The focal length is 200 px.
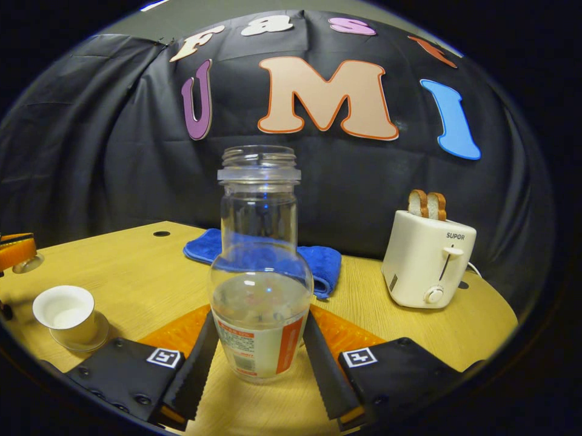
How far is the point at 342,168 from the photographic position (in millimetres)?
451

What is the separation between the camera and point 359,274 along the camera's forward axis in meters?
0.402

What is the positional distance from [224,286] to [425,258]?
0.918 ft

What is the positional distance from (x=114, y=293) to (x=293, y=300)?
1.029ft

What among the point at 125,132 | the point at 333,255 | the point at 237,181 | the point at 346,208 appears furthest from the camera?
the point at 125,132

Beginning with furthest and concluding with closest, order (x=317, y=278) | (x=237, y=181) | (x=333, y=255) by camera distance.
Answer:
(x=333, y=255)
(x=317, y=278)
(x=237, y=181)

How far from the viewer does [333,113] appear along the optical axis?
41.6 cm

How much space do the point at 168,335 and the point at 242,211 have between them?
3.58 inches

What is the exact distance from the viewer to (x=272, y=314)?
0.077 m

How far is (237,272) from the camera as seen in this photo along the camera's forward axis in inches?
3.23

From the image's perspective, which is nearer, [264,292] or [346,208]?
[264,292]

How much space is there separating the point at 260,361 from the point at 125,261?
41.0 cm

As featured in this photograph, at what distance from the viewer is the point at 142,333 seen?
136 mm

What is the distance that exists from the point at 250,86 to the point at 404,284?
0.672 m

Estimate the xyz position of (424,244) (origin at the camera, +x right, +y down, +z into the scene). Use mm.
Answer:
(199, 42, 234)

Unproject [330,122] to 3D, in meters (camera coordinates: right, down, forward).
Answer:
(0.106, -0.272, 0.425)

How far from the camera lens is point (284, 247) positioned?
8.7 cm

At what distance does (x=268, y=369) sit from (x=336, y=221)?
0.438 m

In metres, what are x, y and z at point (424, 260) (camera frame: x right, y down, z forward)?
(0.203, 0.068, 0.232)

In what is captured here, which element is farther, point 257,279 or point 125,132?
point 125,132

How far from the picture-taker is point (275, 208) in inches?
3.16

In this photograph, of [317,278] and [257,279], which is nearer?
[257,279]

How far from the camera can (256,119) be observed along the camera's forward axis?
0.471 metres
